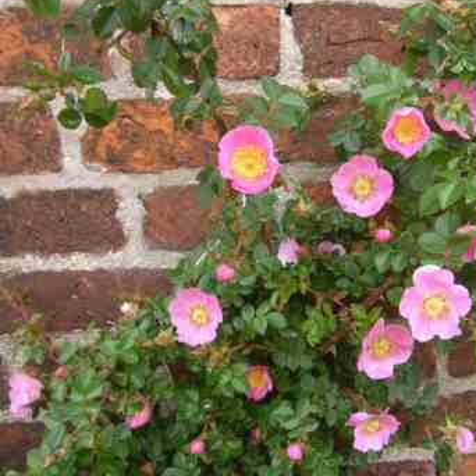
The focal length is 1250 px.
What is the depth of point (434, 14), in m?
0.915
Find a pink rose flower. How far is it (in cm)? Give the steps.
Location: (434, 304)
Edges: (433, 265), (436, 336)
Span in the image = sqrt((436 - 433)^2 + (336 - 265)^2) = 71 px
True span ≈ 5.2 cm
Depth = focal length * true span / span in the image = 1250 * 5.2 / 71 = 91.5 cm
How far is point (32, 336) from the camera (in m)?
0.960
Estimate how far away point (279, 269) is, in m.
0.937
